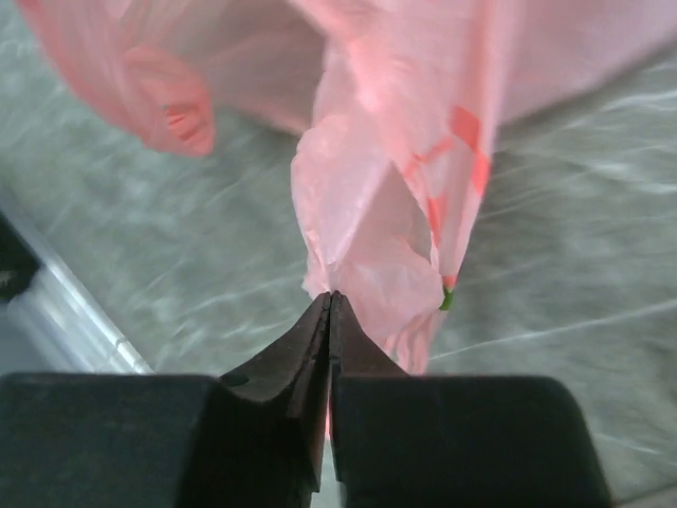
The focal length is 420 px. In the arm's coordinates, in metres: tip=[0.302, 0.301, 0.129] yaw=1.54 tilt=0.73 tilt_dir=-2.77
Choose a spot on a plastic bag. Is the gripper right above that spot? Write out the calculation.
Plastic bag: at (424, 76)
Spot straight below the gripper: (347, 291)
Error right in the image ≈ 0.020 m
Error up in the image ≈ 0.085 m
Image right, in the arm's axes = (cos(yaw), sin(yaw)) = (cos(1.54), sin(1.54)) = (0.031, 1.000)
Image up, in the arm's axes = (-sin(yaw), cos(yaw)) = (-1.000, 0.031)
Move = error right × image right + error up × image up = 0.020 × (0.031, 1.000) + 0.085 × (-1.000, 0.031) = (-0.084, 0.023) m
New position = tip + move = (0.302, 0.301) + (-0.084, 0.023) = (0.218, 0.324) m
Length of the move = √((-0.084)² + 0.023²) = 0.087 m
Lined up (within 0.02 m)? 0.087 ≥ 0.02, so no
